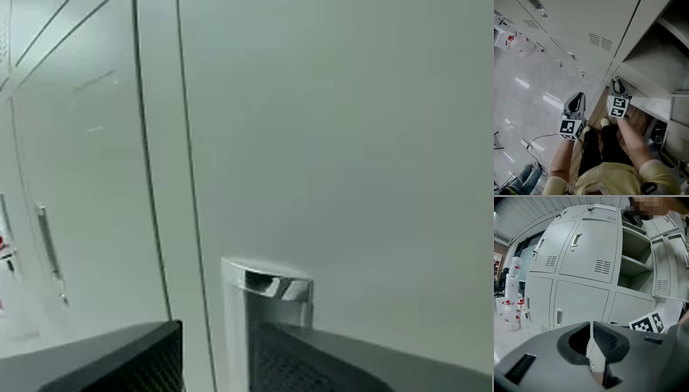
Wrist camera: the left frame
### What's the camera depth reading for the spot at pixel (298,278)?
10.2 cm.

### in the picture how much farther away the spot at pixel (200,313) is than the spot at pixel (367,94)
6.1 cm.

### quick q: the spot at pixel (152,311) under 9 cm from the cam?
No.

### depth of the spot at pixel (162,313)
15.8 cm.

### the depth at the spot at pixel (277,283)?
11.9 cm.

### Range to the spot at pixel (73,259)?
22.5 cm.

